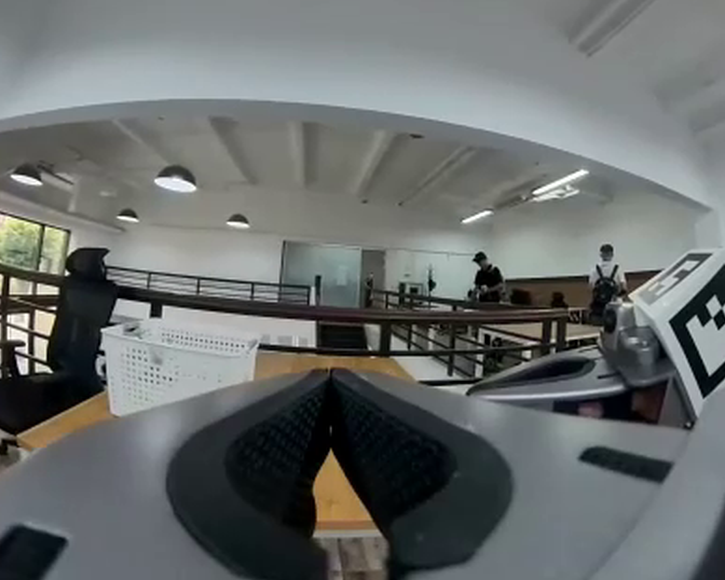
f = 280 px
pixel column 524, row 394-pixel column 153, row 56 closer to camera:
Pixel column 524, row 394.
pixel column 440, row 62-pixel column 548, row 187 closer to camera:
Pixel column 440, row 62.
pixel column 181, row 142 z distance from camera:
4.26 m.
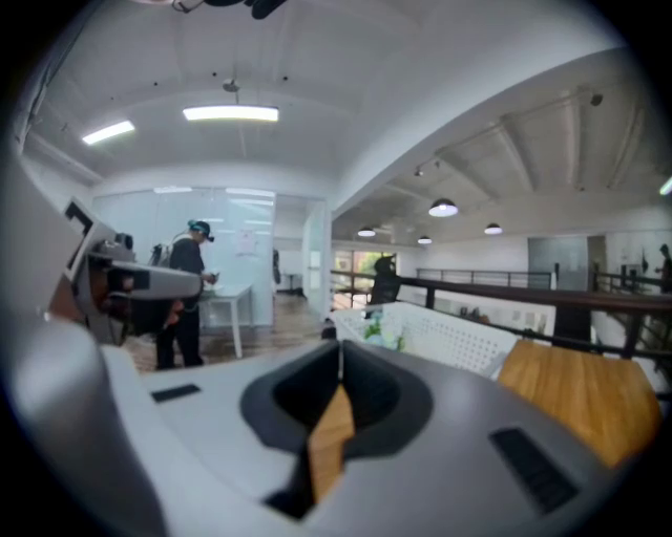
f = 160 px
pixel column 392, row 298-pixel column 302, row 195 closer to camera:
Pixel column 392, row 298.
pixel column 389, row 177-pixel column 313, row 115 closer to camera:
Pixel column 389, row 177.
pixel column 232, row 235 z distance from camera:
2.41 m.
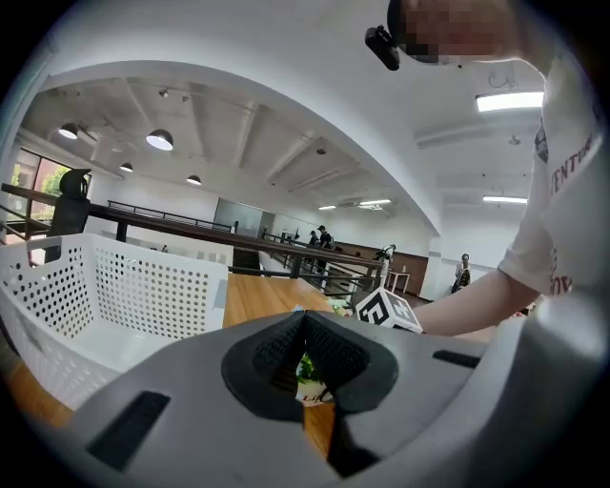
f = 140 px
pixel column 183, row 272-pixel column 193, row 222 closer to camera:
Pixel column 183, row 272.
pixel column 180, row 178-pixel column 420, row 152 closer to camera:
Pixel column 420, row 152.
pixel column 375, row 167 z distance from camera:
1.59 m.
